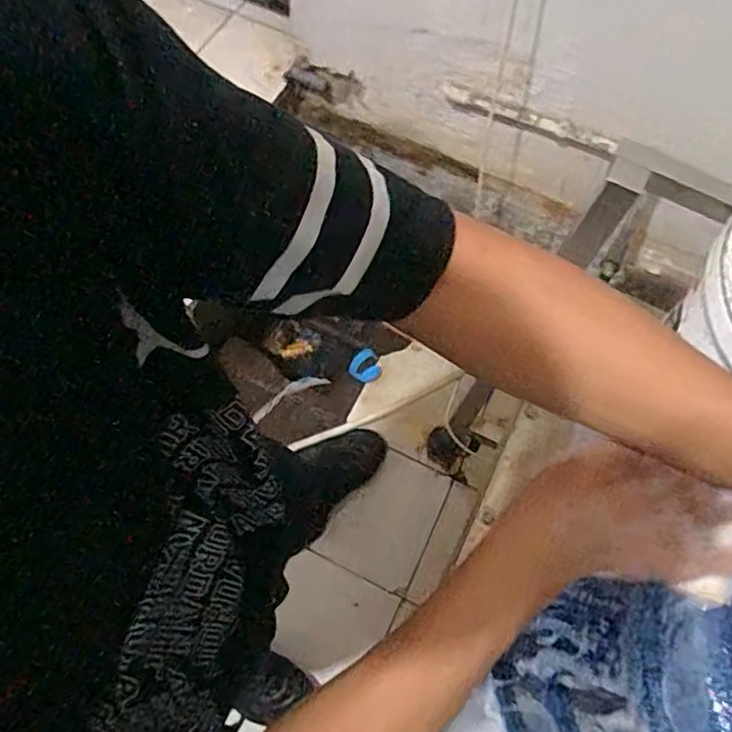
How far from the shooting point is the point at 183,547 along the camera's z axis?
43.5cm

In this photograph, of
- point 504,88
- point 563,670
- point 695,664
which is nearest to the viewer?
point 695,664

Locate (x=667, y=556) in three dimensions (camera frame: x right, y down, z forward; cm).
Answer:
(15.5, 9.8, 32.1)

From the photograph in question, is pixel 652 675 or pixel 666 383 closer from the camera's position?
pixel 666 383

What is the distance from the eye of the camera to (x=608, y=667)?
1.284 feet

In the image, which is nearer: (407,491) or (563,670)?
(563,670)

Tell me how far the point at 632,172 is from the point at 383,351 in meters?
0.909

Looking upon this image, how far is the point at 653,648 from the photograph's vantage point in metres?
0.338

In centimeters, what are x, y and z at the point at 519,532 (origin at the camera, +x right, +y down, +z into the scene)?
(8.3, 9.0, 33.8)

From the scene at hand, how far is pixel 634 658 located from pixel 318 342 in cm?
130.4

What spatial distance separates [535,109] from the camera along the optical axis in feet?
3.675

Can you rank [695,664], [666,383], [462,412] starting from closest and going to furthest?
[666,383]
[695,664]
[462,412]

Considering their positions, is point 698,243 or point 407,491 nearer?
point 698,243

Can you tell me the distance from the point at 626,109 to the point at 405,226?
95.7 centimetres

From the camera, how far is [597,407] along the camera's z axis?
0.306m

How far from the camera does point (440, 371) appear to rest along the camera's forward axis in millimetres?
1505

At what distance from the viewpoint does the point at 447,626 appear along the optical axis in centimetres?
33.1

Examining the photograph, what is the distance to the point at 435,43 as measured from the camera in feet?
3.662

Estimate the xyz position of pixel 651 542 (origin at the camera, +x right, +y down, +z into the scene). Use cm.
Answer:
(14.7, 9.1, 32.2)

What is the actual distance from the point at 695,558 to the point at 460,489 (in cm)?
114.5

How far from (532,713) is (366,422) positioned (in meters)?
0.984

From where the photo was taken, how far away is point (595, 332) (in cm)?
29.5

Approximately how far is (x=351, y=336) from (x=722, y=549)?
1304 millimetres
